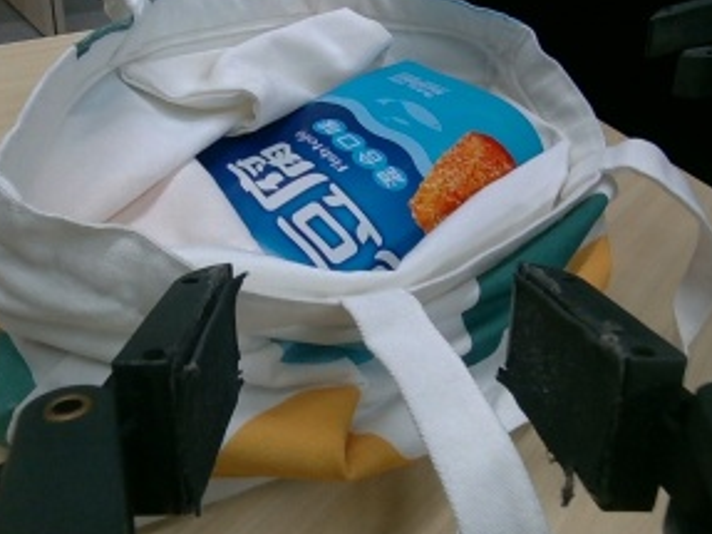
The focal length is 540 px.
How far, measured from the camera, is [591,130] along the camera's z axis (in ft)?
1.011

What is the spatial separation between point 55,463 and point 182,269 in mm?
104

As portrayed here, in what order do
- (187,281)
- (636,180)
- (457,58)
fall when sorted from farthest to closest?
1. (636,180)
2. (457,58)
3. (187,281)

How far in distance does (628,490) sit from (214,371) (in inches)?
2.45

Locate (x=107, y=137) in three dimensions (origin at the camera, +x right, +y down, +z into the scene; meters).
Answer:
(-0.106, -0.055, 0.224)

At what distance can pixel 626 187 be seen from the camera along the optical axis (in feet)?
1.601

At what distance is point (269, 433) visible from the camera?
0.171m

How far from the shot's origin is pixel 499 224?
239mm

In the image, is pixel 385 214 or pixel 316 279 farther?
pixel 385 214

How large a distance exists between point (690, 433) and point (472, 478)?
7.9 centimetres

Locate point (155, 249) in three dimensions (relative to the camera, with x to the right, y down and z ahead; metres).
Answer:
(-0.060, -0.005, 0.157)

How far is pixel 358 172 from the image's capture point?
260 mm

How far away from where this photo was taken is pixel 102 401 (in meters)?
0.067

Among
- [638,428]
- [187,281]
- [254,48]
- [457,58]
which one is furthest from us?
[457,58]

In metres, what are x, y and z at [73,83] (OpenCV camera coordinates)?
(-0.110, -0.071, 0.203)

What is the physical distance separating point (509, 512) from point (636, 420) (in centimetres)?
7.6

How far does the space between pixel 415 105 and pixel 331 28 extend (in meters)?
0.077

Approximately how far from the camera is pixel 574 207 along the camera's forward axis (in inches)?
10.25

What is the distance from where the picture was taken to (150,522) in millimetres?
203

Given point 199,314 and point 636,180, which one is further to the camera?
point 636,180

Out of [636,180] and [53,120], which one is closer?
[53,120]

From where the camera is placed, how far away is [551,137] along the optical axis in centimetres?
31.5

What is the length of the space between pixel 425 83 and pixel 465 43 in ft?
0.171
